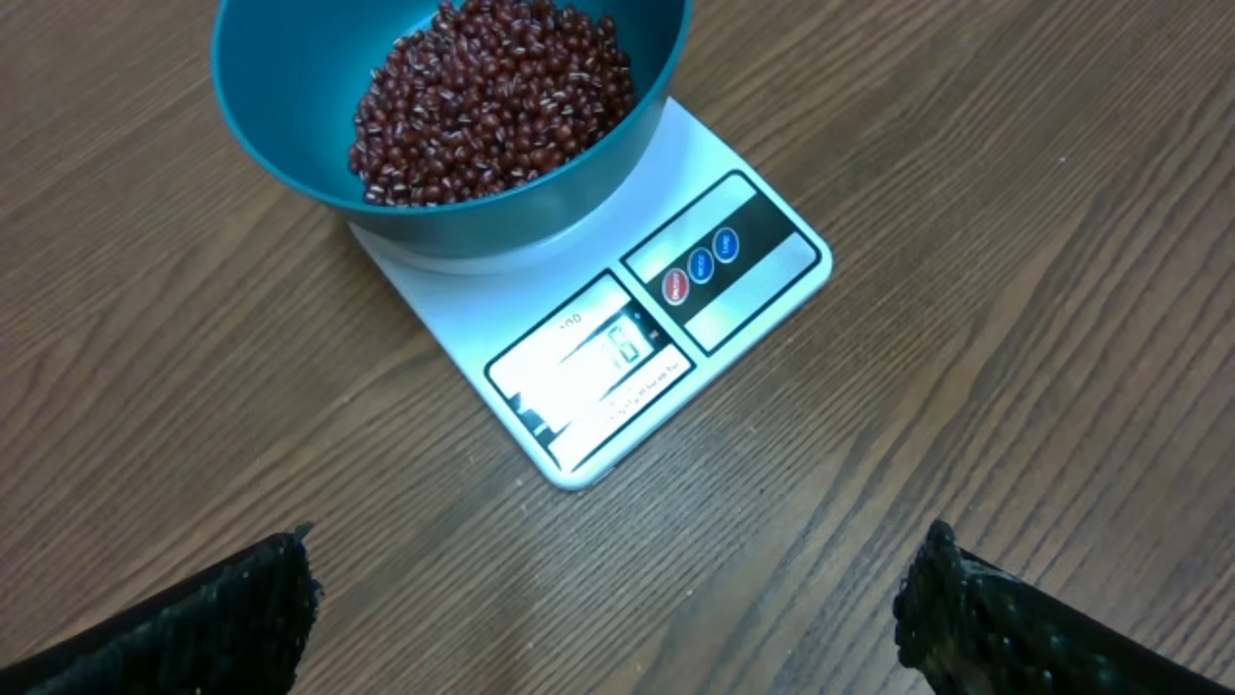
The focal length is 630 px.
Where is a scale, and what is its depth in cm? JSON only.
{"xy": [589, 325], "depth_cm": 25.7}
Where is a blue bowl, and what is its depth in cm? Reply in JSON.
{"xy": [298, 49], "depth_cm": 24.9}
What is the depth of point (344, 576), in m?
0.249
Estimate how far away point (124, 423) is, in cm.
27.9
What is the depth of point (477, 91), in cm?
25.0
